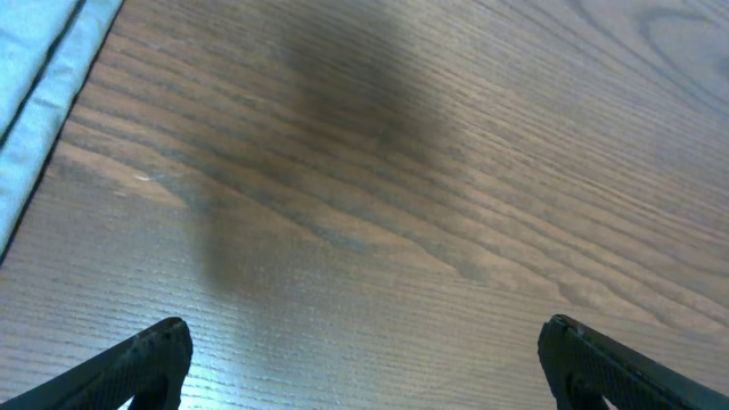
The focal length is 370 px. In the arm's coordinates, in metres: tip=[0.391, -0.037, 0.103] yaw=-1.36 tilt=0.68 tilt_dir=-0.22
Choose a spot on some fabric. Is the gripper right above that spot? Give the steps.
Fabric: at (51, 29)
Spot straight below the gripper: (299, 296)
Offset right in the picture: about -0.121 m
Offset up in the picture: about 0.125 m
Picture right, in the arm's axes = (cos(yaw), sin(yaw)) = (cos(-1.36), sin(-1.36)) = (0.209, -0.978)
Picture up, in the arm's axes = (-sin(yaw), cos(yaw)) = (0.978, 0.209)
Move = offset right * picture right + offset up * picture up = -0.121 * (0.209, -0.978) + 0.125 * (0.978, 0.209) = (0.097, 0.144) m
Target = tip + move = (0.391, -0.037) + (0.097, 0.144) = (0.488, 0.107) m
Length of the move = sqrt(0.097^2 + 0.144^2) = 0.174 m
Lined up (within 0.02 m)? 0.174 >= 0.02, so no
